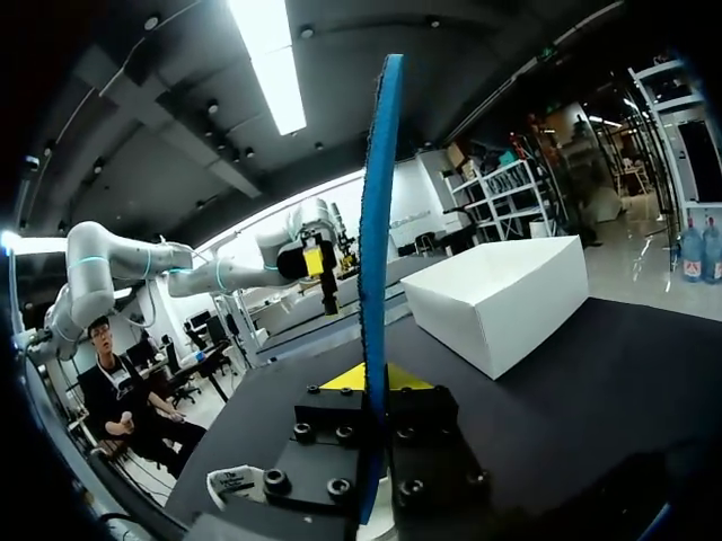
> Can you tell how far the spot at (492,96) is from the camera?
That's 263cm.
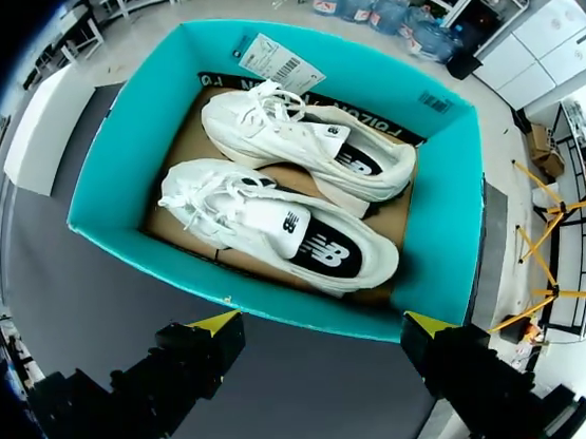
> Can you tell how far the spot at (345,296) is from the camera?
That's 28cm.
